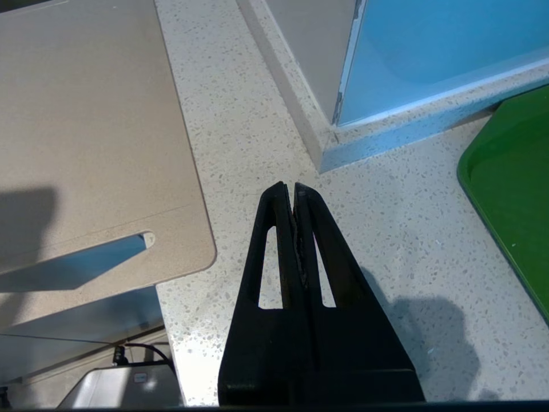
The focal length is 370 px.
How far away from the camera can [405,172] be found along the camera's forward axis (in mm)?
336

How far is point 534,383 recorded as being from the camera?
0.263 m

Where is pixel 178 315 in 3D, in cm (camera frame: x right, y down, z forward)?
(-7.8, 8.8, 29.1)

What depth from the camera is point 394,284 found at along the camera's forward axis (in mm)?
296

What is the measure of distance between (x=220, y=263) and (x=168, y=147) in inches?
5.12

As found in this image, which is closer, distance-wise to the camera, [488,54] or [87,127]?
[488,54]

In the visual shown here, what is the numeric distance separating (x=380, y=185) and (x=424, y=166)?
0.145 ft

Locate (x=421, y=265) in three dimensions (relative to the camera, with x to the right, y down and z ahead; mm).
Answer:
(117, 48, 301)

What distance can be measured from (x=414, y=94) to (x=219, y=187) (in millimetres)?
185

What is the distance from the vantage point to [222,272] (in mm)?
306

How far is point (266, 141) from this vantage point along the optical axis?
1.176 feet

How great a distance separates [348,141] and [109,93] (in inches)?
10.21

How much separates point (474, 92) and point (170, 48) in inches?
12.54

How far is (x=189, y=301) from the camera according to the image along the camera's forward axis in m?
0.296

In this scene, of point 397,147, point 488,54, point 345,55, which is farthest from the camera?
point 397,147

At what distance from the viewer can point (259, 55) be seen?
0.405 meters

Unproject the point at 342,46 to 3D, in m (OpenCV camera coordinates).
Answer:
(0.043, -0.101, 0.236)

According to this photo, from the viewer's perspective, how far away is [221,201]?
13.17 inches

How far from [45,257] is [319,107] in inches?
10.63

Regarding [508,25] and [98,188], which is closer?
[508,25]

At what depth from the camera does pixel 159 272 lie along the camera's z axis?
304 mm

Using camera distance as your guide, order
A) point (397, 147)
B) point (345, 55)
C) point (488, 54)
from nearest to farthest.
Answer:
point (345, 55) < point (488, 54) < point (397, 147)

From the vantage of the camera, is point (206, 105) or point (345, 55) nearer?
point (345, 55)
